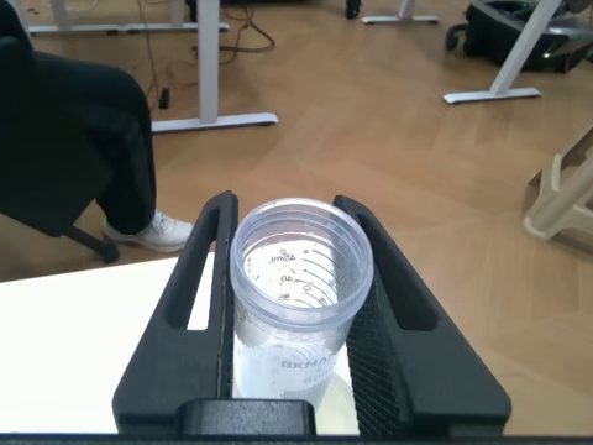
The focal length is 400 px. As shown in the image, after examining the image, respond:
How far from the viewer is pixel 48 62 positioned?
26.15 inches

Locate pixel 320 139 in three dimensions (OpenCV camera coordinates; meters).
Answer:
(0.093, -0.340, 1.664)

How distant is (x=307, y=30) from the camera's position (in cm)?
236.3

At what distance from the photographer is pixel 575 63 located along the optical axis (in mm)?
2371

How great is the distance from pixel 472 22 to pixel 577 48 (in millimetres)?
550

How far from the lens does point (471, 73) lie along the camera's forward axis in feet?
7.412

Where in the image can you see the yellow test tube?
(297, 303)

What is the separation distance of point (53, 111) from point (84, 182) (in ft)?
0.552

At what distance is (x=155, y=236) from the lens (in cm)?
113.0

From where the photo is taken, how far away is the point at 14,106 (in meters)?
0.604

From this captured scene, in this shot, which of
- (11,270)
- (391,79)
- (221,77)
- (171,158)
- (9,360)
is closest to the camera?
(9,360)

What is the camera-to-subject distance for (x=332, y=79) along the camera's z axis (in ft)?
6.587

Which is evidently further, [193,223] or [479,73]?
[479,73]

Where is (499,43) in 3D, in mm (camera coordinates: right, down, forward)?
(1071, -949, 2253)

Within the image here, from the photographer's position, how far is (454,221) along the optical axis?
1.446 metres

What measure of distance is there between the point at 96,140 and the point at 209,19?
27.84 inches

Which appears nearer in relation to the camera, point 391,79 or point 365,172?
point 365,172

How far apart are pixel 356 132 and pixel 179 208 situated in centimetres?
83.7
